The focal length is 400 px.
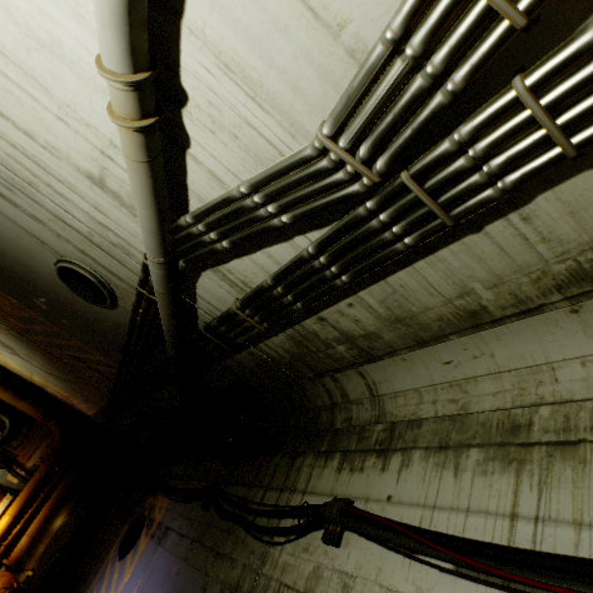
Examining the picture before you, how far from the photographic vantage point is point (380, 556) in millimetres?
2821

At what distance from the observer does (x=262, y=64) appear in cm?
217

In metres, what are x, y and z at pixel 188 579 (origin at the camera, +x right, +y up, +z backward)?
(-1.37, -3.58, -4.66)

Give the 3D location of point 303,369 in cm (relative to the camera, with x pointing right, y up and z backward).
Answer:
(7, -85, -450)

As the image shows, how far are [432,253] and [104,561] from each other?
9152mm

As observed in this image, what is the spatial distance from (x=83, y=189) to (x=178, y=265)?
3.49 feet

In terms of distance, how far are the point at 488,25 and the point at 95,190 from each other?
10.1 ft

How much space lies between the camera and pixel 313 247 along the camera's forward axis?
9.34ft

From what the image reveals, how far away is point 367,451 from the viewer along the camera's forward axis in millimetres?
3707

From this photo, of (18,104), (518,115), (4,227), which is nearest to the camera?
(518,115)

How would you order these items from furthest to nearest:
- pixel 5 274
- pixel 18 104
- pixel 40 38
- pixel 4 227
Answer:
pixel 5 274 > pixel 4 227 > pixel 18 104 > pixel 40 38

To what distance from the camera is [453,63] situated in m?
1.75

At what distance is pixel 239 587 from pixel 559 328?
3746 mm

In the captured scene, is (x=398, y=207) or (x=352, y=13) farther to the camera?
(x=398, y=207)

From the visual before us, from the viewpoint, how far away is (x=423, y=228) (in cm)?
241

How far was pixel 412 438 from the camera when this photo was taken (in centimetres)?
338

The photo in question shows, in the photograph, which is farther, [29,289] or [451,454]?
[29,289]

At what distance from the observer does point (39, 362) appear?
386 inches

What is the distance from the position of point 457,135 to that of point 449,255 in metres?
0.84

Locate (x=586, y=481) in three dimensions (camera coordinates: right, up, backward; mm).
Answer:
(1567, -1011, -2189)

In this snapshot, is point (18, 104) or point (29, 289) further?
point (29, 289)

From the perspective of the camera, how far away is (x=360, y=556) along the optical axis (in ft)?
9.69

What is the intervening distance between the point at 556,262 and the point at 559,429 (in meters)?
1.03
